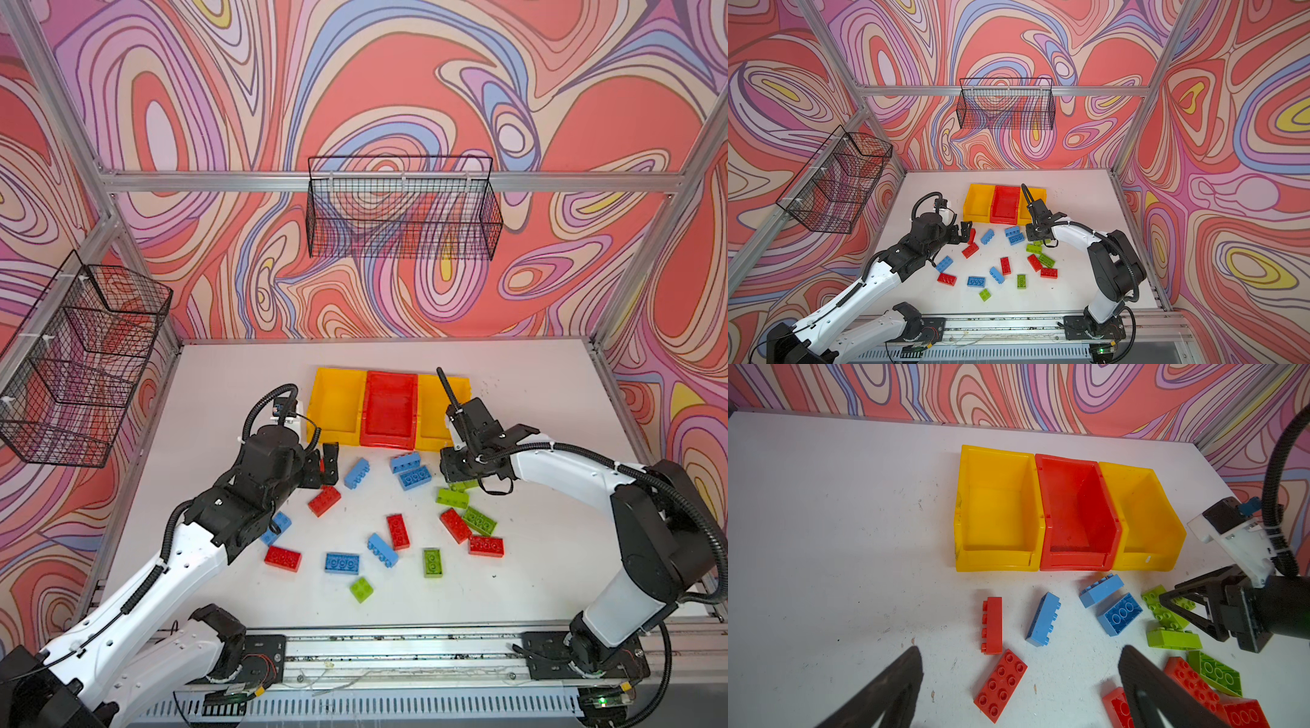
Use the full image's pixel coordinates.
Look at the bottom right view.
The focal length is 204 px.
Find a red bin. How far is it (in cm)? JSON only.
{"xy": [1096, 505], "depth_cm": 35.6}
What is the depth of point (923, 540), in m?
0.321
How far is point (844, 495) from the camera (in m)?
0.329
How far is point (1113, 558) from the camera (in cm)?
32.1
